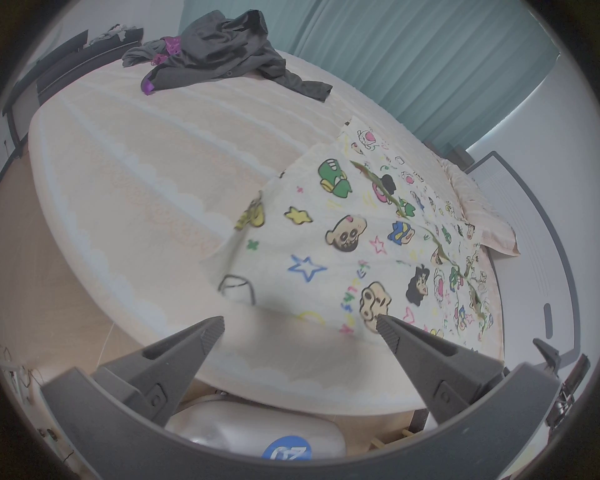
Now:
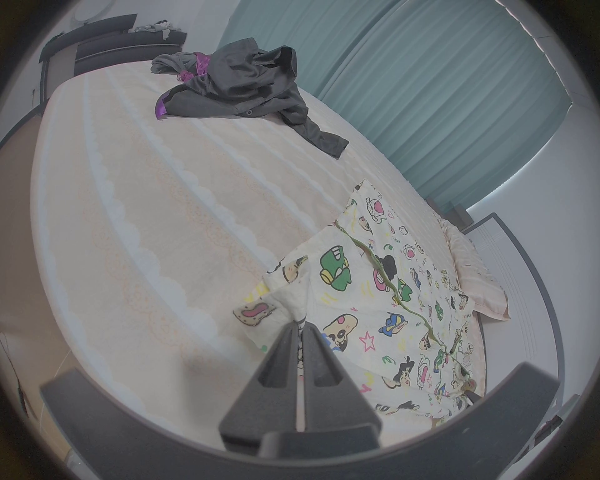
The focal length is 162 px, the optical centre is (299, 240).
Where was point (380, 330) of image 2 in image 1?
[389, 237]
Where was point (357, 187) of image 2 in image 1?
[347, 123]
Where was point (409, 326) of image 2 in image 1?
[417, 237]
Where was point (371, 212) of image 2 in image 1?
[364, 141]
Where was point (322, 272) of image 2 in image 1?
[322, 182]
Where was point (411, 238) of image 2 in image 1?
[408, 168]
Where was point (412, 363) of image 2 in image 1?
[427, 270]
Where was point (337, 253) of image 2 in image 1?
[332, 165]
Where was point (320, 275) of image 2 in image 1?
[320, 184]
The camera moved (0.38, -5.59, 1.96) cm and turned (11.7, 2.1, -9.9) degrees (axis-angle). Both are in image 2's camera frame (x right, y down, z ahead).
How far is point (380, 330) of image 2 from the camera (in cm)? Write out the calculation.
Same point in image 1: (389, 237)
Lens distortion: too large to triangulate
Depth ≈ 16.2 cm
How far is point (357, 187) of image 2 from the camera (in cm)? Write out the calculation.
Same point in image 1: (347, 123)
Lens distortion: too large to triangulate
Depth ≈ 33.0 cm
